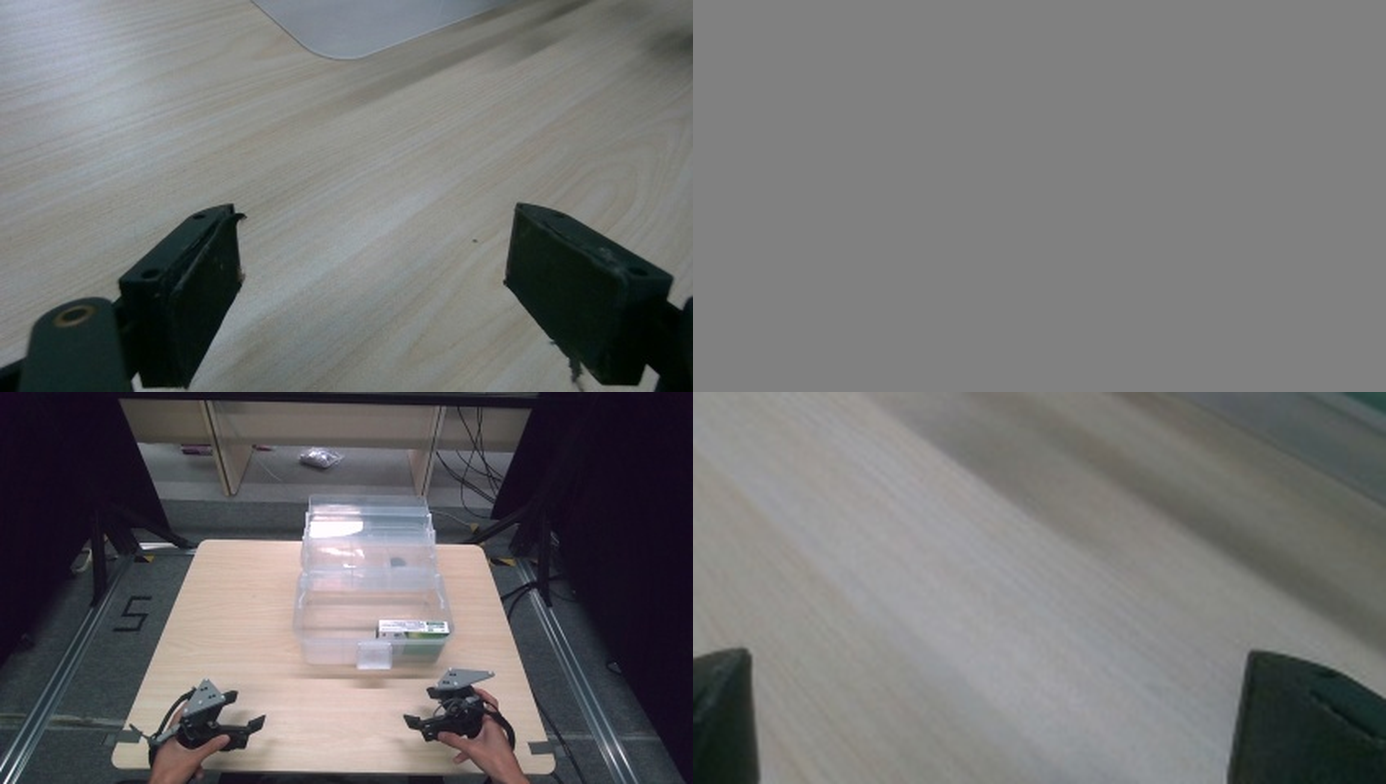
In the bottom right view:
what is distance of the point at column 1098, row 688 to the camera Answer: Roughly 14.9 centimetres.
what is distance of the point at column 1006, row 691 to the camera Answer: Roughly 14.8 centimetres.
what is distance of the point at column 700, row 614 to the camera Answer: Roughly 15.9 centimetres.
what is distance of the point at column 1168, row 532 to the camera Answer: Roughly 17.0 centimetres.
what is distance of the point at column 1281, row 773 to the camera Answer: Roughly 9.0 centimetres.
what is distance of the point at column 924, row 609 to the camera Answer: Roughly 16.0 centimetres.
